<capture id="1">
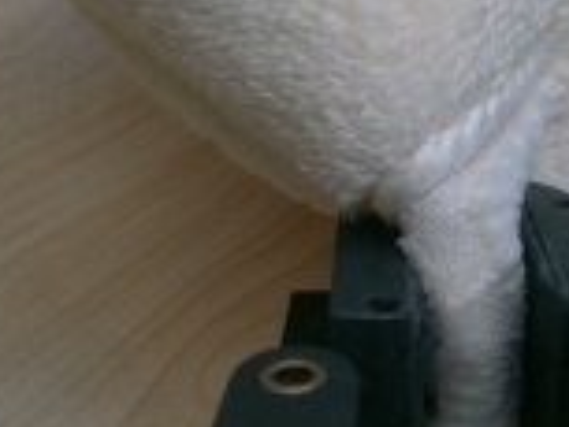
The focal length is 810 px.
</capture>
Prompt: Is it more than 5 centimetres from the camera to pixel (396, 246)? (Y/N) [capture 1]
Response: Y.

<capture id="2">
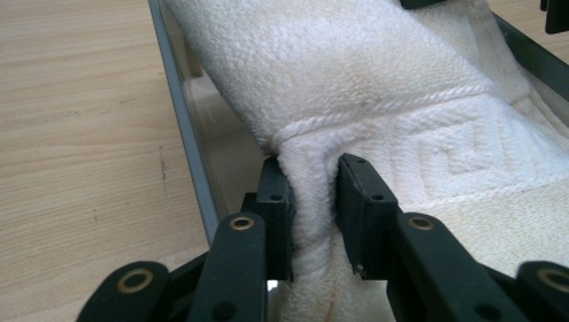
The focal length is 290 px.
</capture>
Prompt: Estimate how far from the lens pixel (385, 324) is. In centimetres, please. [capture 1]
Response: Measured from the camera, pixel (385, 324) is 7.7 centimetres away.

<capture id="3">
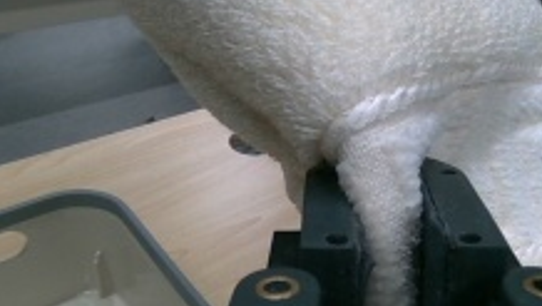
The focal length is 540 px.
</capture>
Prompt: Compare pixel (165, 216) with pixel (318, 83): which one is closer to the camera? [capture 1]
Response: Looking at pixel (165, 216) and pixel (318, 83), the camera sits closer to pixel (318, 83).

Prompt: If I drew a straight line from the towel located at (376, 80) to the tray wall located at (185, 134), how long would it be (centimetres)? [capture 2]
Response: A string stretched from the towel located at (376, 80) to the tray wall located at (185, 134) would measure 7.2 centimetres.

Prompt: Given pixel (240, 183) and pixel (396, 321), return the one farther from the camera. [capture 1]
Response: In terms of distance to the camera, between pixel (240, 183) and pixel (396, 321) the larger belongs to pixel (240, 183).

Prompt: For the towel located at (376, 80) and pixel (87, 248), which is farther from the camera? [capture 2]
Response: When the towel located at (376, 80) and pixel (87, 248) are compared by camera distance, the farther is pixel (87, 248).

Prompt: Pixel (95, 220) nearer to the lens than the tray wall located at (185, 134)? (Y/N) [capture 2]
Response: N.

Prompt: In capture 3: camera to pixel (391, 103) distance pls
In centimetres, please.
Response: The range from the camera to pixel (391, 103) is 9.7 centimetres.

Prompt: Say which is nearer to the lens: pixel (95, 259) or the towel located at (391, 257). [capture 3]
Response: Looking at pixel (95, 259) and the towel located at (391, 257), the camera sits closer to the towel located at (391, 257).

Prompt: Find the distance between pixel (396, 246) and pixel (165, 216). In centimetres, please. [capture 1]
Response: Pixel (396, 246) and pixel (165, 216) sit about 9.2 centimetres from each other.

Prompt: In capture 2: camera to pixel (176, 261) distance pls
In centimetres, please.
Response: The range from the camera to pixel (176, 261) is 16.9 centimetres.

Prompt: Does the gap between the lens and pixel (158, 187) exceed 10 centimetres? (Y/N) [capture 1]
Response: Y.

